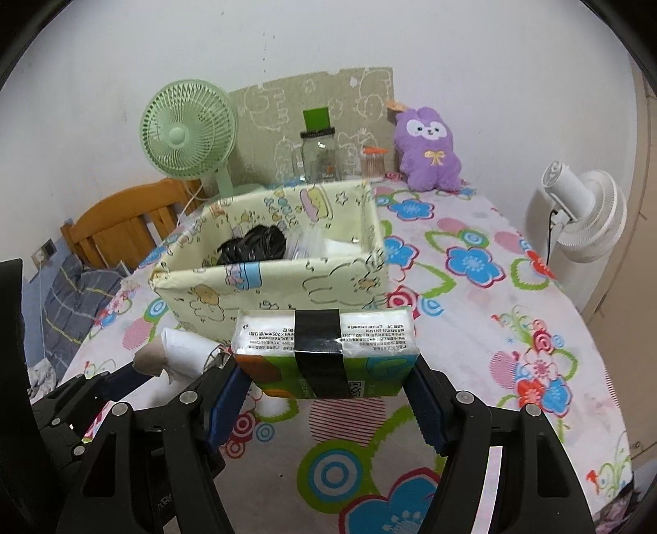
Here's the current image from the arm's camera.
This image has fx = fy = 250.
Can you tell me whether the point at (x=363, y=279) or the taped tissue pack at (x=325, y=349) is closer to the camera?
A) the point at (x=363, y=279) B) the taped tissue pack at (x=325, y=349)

B

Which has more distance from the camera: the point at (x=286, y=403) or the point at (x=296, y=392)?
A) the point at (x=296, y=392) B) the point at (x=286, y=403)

B

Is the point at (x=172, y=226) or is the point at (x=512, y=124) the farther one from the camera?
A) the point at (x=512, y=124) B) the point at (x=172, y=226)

B

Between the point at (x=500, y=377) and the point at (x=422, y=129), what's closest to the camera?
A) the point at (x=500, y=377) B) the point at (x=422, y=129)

A

